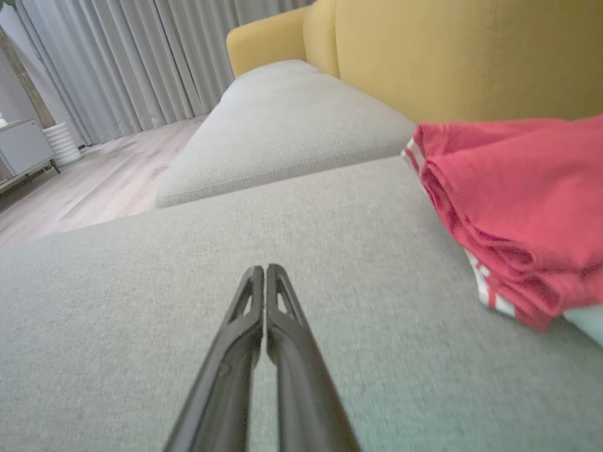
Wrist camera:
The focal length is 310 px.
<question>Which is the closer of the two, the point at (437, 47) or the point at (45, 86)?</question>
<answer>The point at (437, 47).</answer>
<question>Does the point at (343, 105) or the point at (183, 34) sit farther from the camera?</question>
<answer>The point at (183, 34).</answer>
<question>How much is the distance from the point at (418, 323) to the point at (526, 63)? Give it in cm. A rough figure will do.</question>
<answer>About 48 centimetres.</answer>
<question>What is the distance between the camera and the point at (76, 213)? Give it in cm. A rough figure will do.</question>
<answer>About 157 centimetres.</answer>
